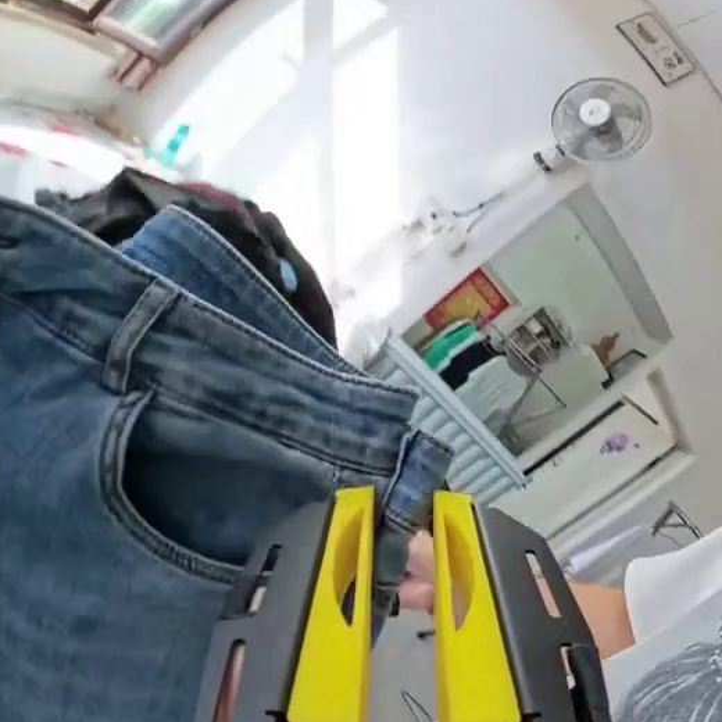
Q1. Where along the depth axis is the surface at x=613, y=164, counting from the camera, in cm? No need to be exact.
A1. Its depth is about 180 cm.

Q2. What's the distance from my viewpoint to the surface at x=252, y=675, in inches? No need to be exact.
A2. 2 in or so.

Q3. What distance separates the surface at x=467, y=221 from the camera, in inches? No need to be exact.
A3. Maybe 83 in.

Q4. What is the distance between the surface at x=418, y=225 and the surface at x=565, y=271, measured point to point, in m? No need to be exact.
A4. Roughly 0.92 m.

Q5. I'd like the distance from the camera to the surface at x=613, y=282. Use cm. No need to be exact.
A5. Estimated at 219 cm.

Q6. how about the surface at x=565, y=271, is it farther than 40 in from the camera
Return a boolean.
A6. true

